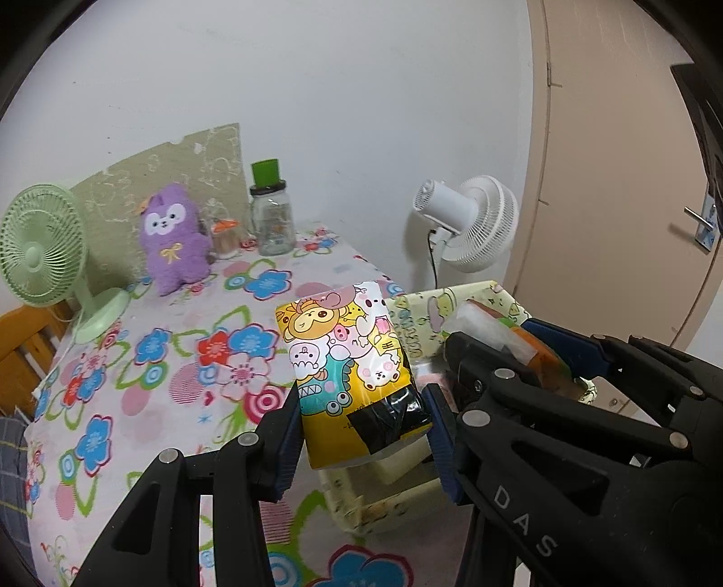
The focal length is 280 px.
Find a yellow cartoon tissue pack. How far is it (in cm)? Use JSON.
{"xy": [360, 400], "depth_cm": 10.0}
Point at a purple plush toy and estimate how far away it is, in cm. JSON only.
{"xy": [174, 245], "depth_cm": 41.1}
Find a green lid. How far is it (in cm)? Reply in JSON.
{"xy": [265, 172], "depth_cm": 42.6}
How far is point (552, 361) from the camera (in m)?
0.09
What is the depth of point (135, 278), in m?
0.49
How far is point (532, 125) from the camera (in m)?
0.74
